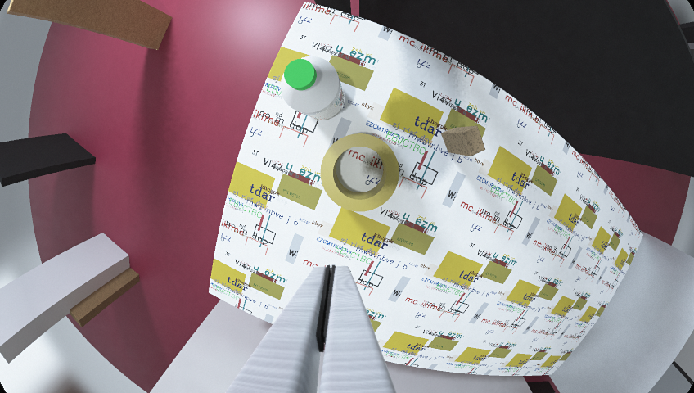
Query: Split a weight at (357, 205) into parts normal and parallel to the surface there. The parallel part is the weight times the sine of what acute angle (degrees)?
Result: approximately 0 deg
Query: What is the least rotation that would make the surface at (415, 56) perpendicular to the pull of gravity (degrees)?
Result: approximately 0 deg
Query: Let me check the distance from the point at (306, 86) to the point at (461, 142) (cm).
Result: approximately 21.3 cm
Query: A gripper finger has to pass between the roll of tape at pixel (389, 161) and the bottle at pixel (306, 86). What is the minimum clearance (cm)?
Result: approximately 3.7 cm
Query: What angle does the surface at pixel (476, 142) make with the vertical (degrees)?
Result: approximately 90 deg
